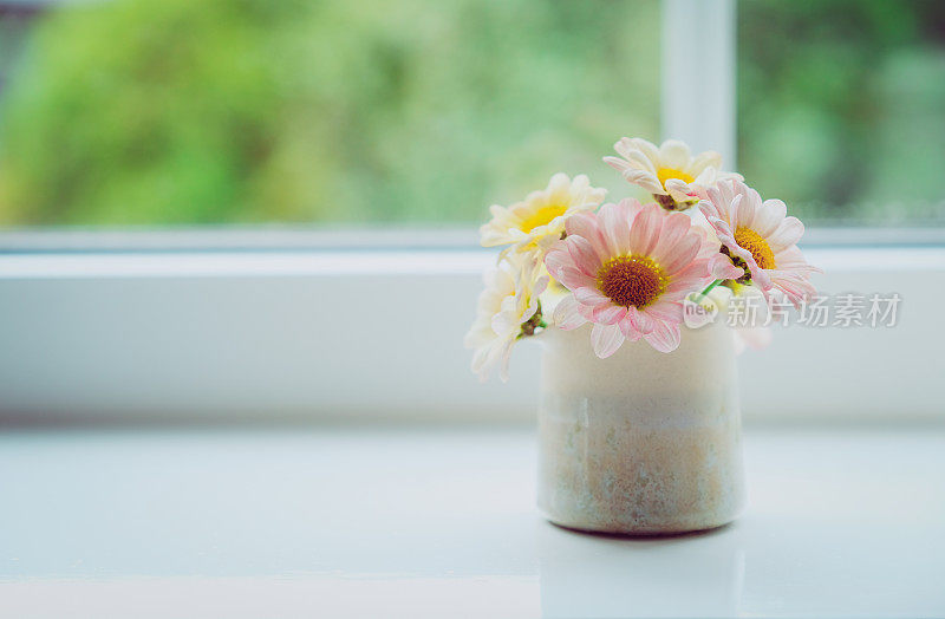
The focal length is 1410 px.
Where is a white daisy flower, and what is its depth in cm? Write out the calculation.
Location: (669, 170)
Endpoints: (604, 157), (740, 180)
Span in pixels = √((740 - 604)² + (180 - 157)²) = 138 px
True span ≈ 4.9 cm
Distance = focal length × true span / span in pixels = 1410 × 4.9 / 138 = 50.1 cm
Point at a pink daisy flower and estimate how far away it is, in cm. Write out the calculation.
Location: (629, 273)
Endpoints: (554, 311), (706, 238)
Span in pixels = √((706 - 554)² + (311 - 238)²) = 169 px
True span ≈ 5.7 cm
Distance = focal length × true span / span in pixels = 1410 × 5.7 / 169 = 47.6 cm
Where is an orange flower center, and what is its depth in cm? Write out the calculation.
Location: (631, 280)
Endpoints: (598, 277), (665, 284)
Span in pixels = √((665 - 598)² + (284 - 277)²) = 67 px
True span ≈ 2.3 cm
Distance = focal length × true span / span in pixels = 1410 × 2.3 / 67 = 48.4 cm
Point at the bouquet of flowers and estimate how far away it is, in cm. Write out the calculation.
Location: (632, 254)
Endpoints: (480, 297), (795, 219)
Span in pixels = √((795 - 480)² + (297 - 219)²) = 325 px
True span ≈ 11.1 cm
Distance = focal length × true span / span in pixels = 1410 × 11.1 / 325 = 48.2 cm
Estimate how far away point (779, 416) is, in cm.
68.9
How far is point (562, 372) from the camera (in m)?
0.50
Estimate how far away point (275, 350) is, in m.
0.70
